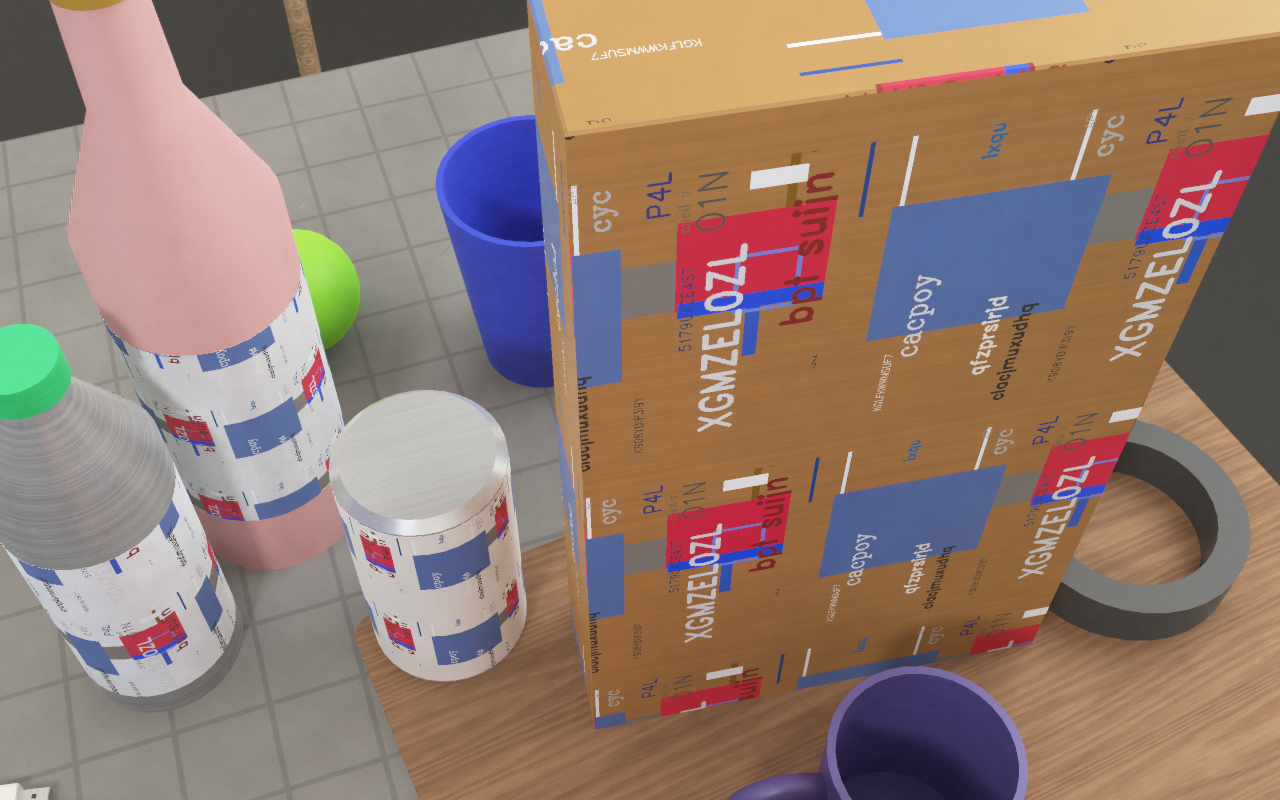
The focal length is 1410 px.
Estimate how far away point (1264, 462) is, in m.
1.557
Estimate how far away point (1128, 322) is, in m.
0.435
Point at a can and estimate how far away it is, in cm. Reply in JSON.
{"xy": [432, 531], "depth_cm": 50.2}
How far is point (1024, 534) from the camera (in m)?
0.529
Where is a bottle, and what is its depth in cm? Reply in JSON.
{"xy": [108, 533], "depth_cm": 49.2}
